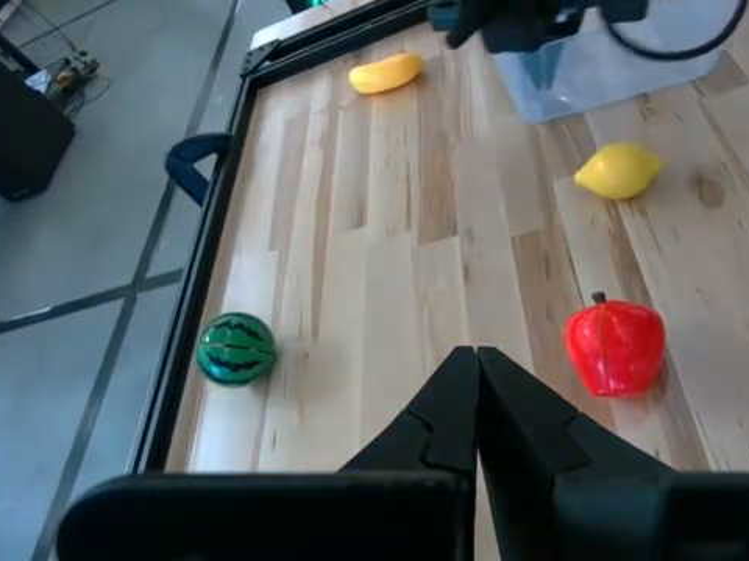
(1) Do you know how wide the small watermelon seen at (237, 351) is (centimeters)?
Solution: ~6.0 centimeters
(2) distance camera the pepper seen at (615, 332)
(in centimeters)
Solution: ~29.8 centimeters
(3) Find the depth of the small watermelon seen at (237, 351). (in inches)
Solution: ~15.8 inches
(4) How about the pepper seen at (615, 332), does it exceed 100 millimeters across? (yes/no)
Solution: no
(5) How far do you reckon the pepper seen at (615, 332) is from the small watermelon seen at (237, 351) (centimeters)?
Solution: ~28.5 centimeters
